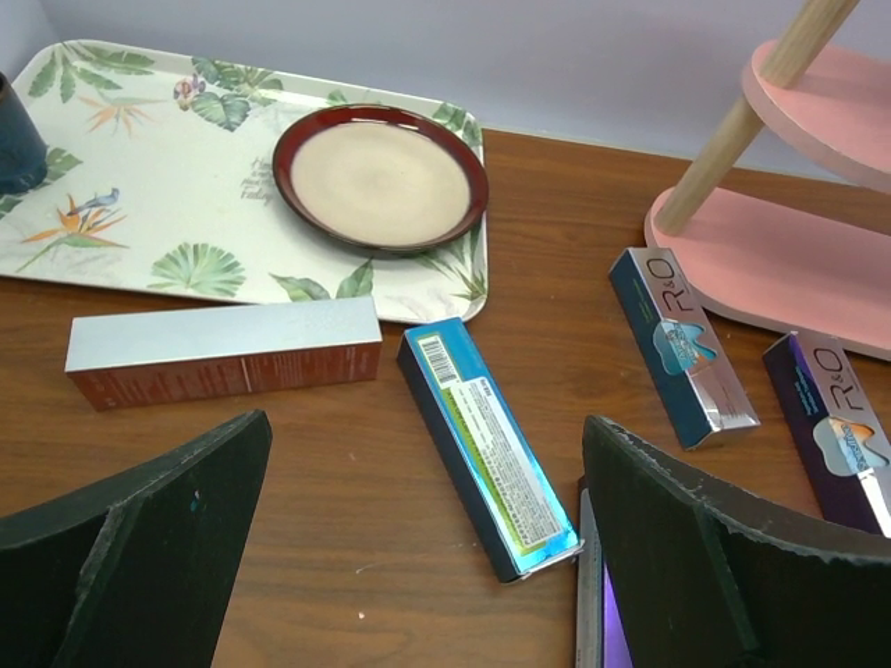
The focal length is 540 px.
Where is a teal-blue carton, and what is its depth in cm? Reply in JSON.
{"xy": [526, 535], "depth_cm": 34.2}
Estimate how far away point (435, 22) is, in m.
0.566
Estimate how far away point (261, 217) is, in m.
0.481
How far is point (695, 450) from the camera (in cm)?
44.9
